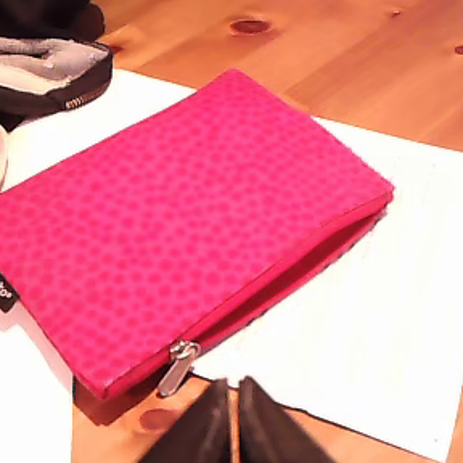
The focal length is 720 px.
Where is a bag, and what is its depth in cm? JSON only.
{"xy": [153, 241], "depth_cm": 36.2}
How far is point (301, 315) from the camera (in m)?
0.372
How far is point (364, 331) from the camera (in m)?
0.365
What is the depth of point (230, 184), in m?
0.387
